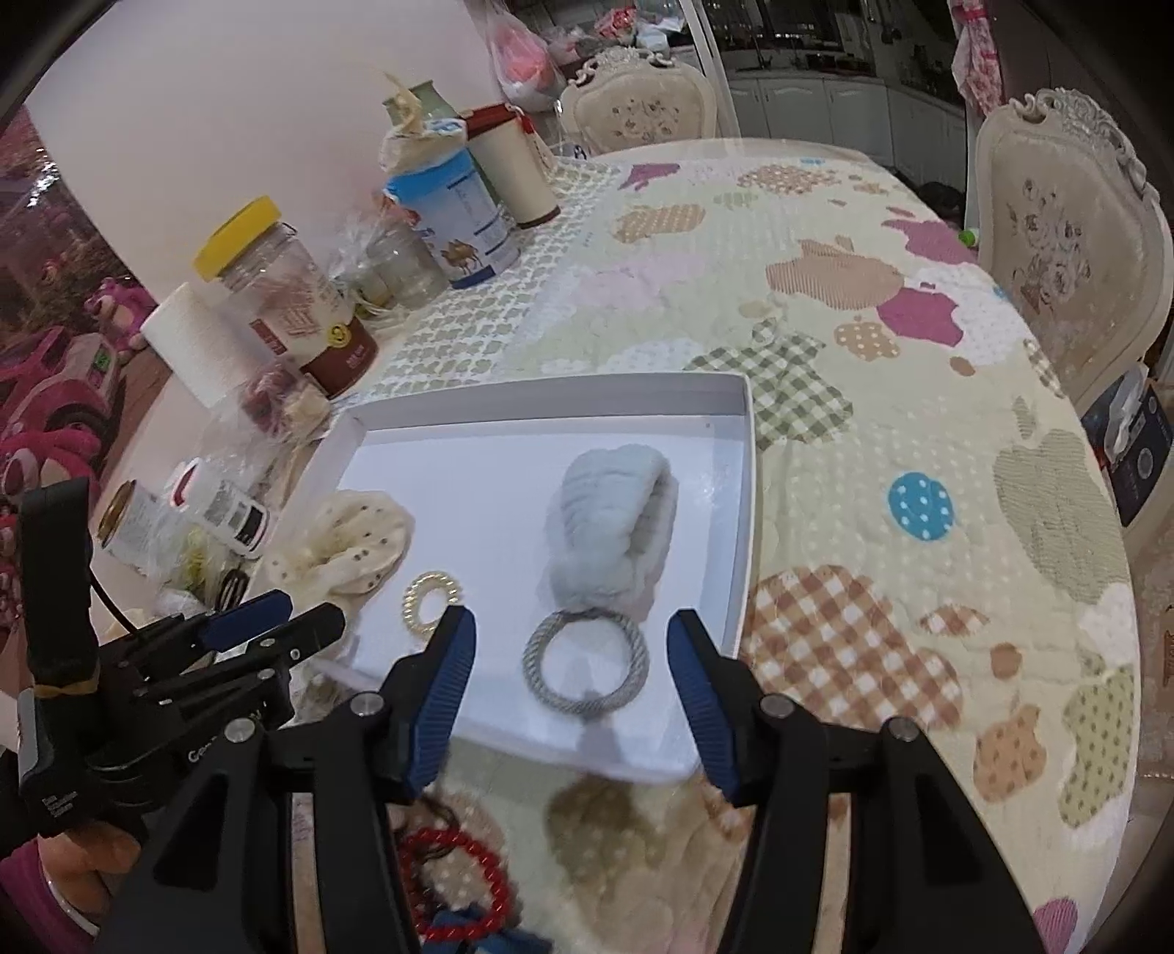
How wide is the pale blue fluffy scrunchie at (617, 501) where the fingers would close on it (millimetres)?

52 mm

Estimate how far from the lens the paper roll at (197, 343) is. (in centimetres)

35.2 cm

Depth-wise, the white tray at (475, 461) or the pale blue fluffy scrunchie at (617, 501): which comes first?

the pale blue fluffy scrunchie

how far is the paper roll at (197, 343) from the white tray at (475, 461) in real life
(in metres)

0.380 m

